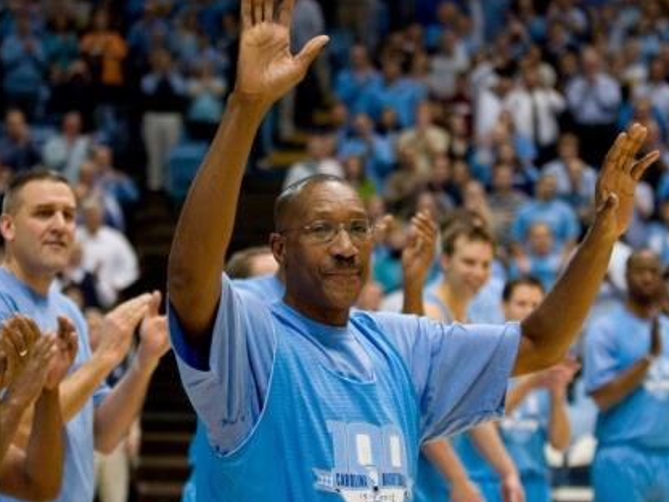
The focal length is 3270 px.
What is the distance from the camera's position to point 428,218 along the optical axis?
12461mm

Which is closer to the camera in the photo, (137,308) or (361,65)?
(137,308)

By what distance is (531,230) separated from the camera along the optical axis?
2783 centimetres

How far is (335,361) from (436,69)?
29.1 metres

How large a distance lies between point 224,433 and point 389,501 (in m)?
0.48

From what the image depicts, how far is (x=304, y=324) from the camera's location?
8194mm

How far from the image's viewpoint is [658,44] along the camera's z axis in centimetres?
3698

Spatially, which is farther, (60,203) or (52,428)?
(60,203)

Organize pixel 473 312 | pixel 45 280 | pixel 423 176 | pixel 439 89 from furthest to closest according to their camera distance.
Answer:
pixel 439 89, pixel 423 176, pixel 473 312, pixel 45 280

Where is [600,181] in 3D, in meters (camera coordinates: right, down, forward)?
(0.67, -0.18, 8.28)

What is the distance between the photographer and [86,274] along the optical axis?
94.8 feet

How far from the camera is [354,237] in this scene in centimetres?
813

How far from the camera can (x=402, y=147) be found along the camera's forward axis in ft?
105

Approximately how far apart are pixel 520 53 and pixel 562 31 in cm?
60

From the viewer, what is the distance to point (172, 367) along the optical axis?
31.6 meters

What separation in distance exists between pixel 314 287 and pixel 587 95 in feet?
88.5

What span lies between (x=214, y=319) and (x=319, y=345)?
0.73 metres

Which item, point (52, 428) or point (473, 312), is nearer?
point (52, 428)

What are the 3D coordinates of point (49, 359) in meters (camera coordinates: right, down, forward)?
(-0.81, 0.31, 9.30)

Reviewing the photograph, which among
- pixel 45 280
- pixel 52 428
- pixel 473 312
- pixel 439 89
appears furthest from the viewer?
pixel 439 89

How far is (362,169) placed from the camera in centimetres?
3176

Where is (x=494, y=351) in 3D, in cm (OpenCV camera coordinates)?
(42, 26, 850)

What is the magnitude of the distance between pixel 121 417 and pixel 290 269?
3.80 metres
